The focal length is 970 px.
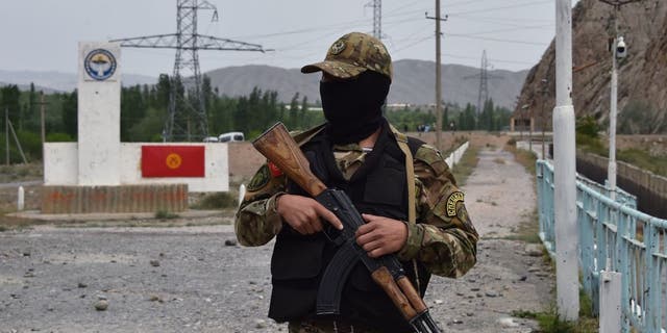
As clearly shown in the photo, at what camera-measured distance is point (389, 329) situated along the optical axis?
3.11m

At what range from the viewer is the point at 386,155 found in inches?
124

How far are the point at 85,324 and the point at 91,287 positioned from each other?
1.96 meters

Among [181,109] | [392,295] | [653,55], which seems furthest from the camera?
[653,55]

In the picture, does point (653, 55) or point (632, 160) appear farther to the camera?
point (653, 55)

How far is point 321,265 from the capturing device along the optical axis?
3082 mm

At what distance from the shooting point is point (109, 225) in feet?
64.4

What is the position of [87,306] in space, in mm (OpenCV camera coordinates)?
(-2221, 1263, 8750)

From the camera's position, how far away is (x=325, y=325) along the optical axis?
3123 millimetres

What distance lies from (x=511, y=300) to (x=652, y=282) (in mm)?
3441

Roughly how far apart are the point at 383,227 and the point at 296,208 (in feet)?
0.91

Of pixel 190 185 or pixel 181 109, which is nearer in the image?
pixel 190 185

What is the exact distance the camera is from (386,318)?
10.1ft

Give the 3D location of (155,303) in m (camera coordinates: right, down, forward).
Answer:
(-1.64, 1.26, 8.94)

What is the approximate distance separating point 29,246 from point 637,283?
33.2 ft

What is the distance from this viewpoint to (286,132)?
3.21 m

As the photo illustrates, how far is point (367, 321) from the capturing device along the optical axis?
10.2 ft

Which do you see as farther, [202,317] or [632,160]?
[632,160]

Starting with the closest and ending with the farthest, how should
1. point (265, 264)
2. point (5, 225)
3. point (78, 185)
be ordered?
point (265, 264) → point (5, 225) → point (78, 185)

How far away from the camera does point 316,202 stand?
3016mm

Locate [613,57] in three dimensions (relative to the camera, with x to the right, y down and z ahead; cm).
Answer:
(652, -254, 2264)

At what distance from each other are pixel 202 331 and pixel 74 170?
56.3ft

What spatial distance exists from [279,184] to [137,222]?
1818 centimetres
